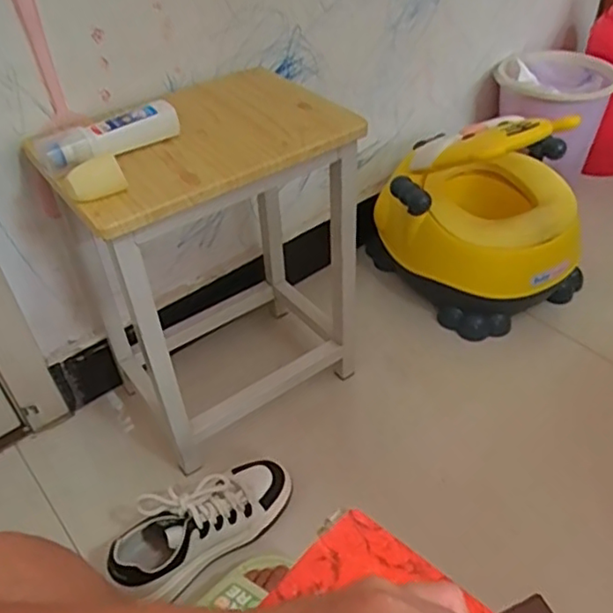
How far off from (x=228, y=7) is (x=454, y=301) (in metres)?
0.59

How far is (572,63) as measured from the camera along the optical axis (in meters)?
1.27

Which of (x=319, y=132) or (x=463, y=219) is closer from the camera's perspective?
(x=319, y=132)

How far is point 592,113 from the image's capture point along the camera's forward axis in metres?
1.20

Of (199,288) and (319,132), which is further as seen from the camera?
(199,288)

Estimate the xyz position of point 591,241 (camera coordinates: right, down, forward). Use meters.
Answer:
(0.598, -0.136, 1.297)

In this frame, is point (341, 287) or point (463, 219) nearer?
point (341, 287)

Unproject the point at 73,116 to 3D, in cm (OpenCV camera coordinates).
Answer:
(-27.1, -22.1, 71.8)

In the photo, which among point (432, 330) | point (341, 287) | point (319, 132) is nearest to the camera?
point (319, 132)

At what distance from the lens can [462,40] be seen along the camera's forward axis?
3.755 feet

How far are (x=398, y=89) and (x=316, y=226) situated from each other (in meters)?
0.28

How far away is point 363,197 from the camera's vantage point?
1.19m

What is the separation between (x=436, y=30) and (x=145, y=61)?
566 millimetres

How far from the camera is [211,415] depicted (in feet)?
2.79

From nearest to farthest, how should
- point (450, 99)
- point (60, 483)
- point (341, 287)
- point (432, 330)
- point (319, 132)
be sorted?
point (319, 132), point (341, 287), point (60, 483), point (432, 330), point (450, 99)

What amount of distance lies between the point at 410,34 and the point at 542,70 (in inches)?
15.83

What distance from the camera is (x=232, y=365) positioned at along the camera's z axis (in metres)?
1.11

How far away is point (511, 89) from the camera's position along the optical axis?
122.1 cm

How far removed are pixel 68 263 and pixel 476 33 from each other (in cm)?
85.4

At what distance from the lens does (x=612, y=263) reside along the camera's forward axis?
1.24 metres

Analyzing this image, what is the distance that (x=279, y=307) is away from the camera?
3.568ft

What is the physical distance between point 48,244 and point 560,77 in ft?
3.36

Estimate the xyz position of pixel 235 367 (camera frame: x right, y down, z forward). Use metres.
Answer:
(-0.128, 0.110, 1.113)
